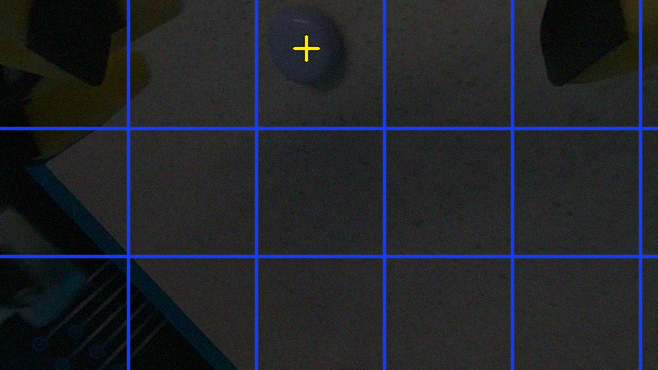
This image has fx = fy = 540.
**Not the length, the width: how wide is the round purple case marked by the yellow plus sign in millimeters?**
50

